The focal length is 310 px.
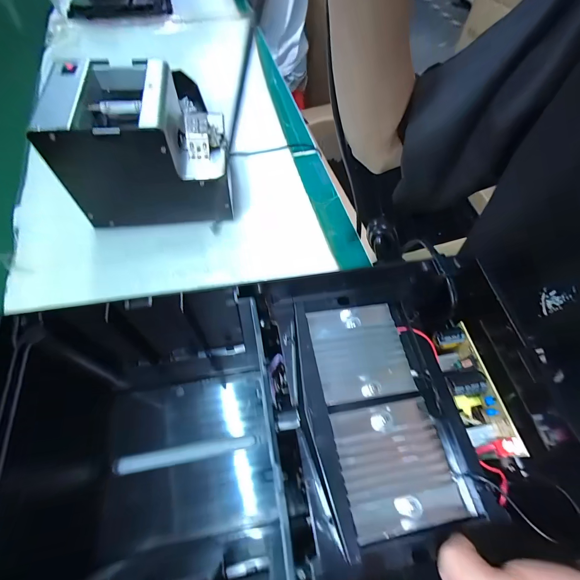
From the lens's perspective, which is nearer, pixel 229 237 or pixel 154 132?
pixel 154 132

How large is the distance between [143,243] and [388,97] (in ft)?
1.075

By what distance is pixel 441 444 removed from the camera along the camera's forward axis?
0.220 meters

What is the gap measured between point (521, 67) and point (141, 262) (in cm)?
40.4

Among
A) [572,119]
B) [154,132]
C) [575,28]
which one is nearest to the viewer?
[575,28]

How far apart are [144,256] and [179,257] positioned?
0.150 feet

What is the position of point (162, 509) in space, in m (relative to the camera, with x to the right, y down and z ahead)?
(-0.108, 0.186, 0.264)

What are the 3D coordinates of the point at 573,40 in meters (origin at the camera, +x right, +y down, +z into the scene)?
(0.161, -0.142, 0.177)

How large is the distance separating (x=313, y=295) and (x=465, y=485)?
0.546 feet

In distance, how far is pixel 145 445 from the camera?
28.8 cm

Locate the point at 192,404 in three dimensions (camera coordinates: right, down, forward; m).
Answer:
(-0.096, 0.113, 0.307)

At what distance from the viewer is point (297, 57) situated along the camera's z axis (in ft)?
3.384

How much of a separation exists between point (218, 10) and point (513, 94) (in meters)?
0.810

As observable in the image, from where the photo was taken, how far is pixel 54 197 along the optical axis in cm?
40.0

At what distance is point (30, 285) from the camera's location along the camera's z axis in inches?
14.35

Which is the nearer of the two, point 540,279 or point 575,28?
point 575,28

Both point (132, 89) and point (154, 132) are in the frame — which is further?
point (132, 89)

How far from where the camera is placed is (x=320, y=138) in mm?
1132

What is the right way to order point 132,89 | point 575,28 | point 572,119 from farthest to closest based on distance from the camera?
1. point 132,89
2. point 572,119
3. point 575,28

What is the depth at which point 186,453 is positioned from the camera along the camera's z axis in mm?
285

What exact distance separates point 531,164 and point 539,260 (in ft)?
0.233

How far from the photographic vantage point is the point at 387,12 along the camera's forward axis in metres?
0.196

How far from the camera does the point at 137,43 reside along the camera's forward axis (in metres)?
0.688
